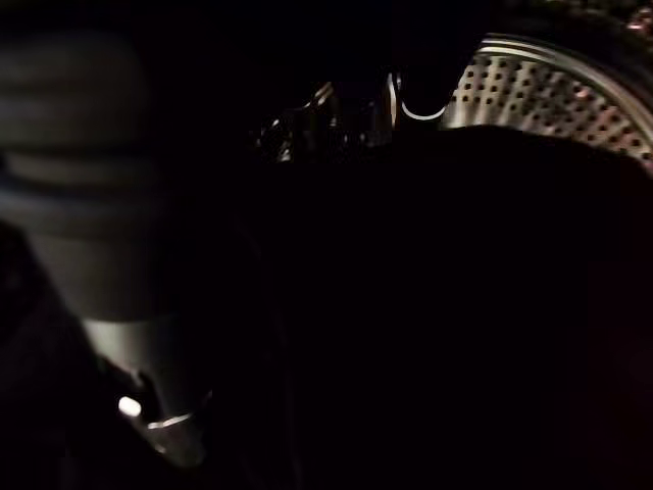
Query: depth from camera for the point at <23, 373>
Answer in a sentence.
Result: The point at <23, 373> is at a depth of 10.7 centimetres.
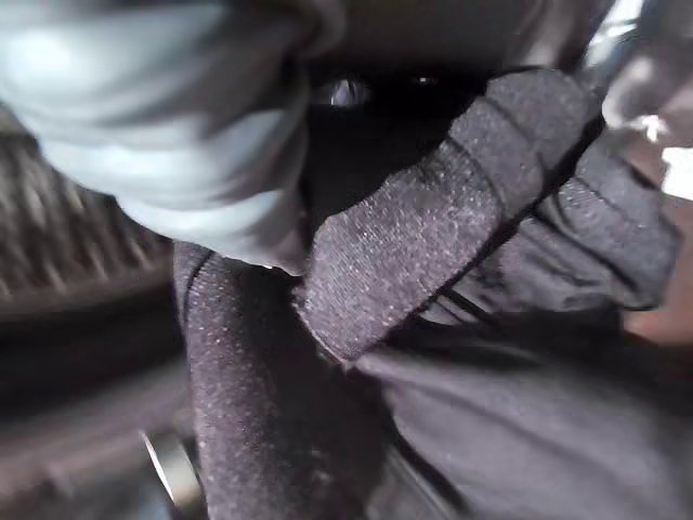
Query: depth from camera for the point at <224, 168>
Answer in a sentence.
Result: The point at <224, 168> is at a depth of 6.1 centimetres.
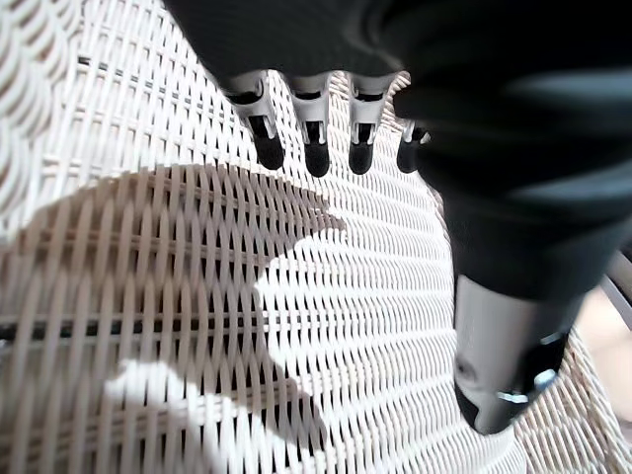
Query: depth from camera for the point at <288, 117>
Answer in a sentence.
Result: The point at <288, 117> is at a depth of 21.5 centimetres.
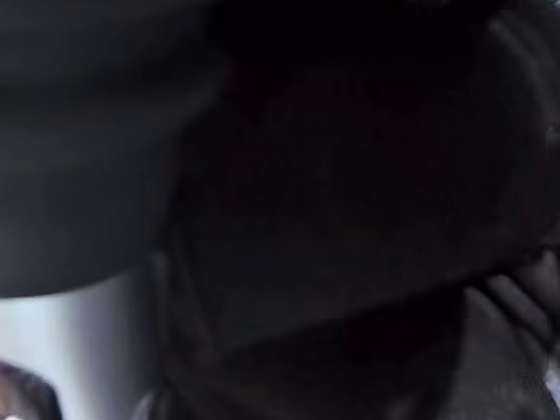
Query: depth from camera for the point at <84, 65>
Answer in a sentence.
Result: The point at <84, 65> is at a depth of 5.9 centimetres.
